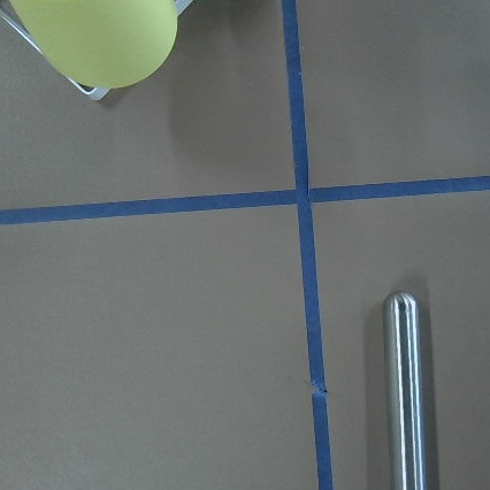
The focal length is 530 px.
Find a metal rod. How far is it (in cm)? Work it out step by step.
Pixel: (402, 307)
Endpoints: (389, 421), (421, 420)
Span in the image = √((421 - 389)² + (421 - 420)²) = 32 px
True span ≈ 2.2 cm
Distance = focal length × true span / span in the image = 530 × 2.2 / 32 = 36.4 cm
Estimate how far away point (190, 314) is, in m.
0.370
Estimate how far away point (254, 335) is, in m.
0.372
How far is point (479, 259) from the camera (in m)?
0.377
